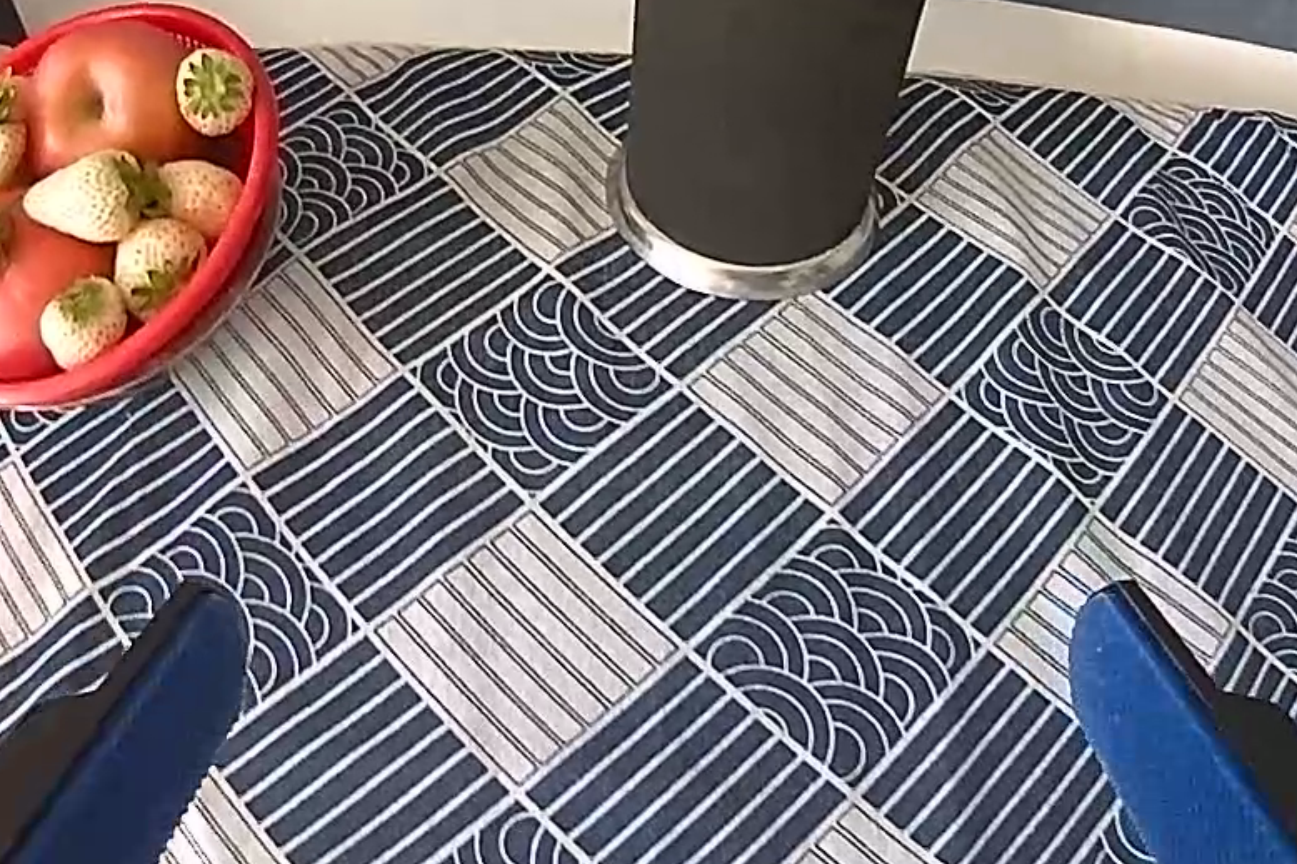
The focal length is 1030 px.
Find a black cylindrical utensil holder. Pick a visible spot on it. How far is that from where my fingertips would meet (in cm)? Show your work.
Where the fingertips would meet: at (647, 571), depth ≈ 13.1 cm
Black cylindrical utensil holder: at (771, 57), depth ≈ 32.8 cm
Ahead = object depth - fingertip depth = 32.8 - 13.1 = 19.7 cm
Right of the fingertips ≈ 4.0 cm
Down from the fingertips ≈ -11.5 cm
Distance = sqrt(ahead^2 + right^2 + down^2) = sqrt(19.7^2 + 4.0^2 + (-11.5)^2) = 23.2 cm
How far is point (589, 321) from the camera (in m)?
0.403
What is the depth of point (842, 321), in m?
0.412
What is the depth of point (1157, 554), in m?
0.351
